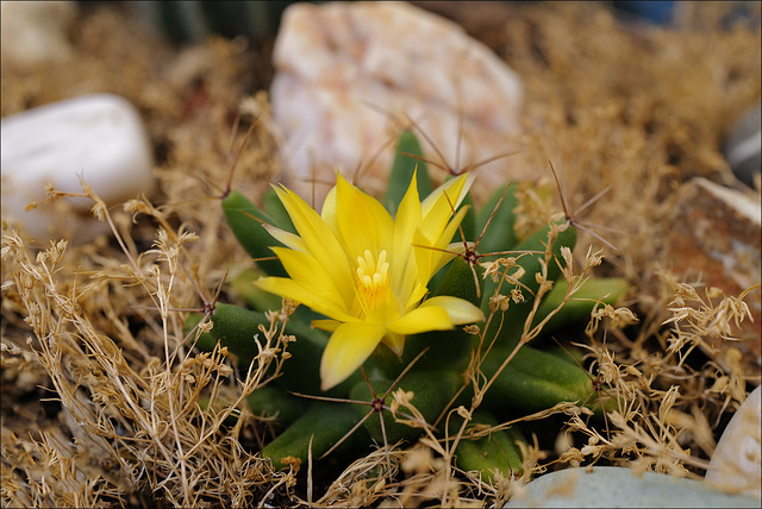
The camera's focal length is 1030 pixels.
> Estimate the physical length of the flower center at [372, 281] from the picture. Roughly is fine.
14 mm
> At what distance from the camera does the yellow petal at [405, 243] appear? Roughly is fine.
222 mm
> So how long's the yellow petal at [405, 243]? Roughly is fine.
28 mm
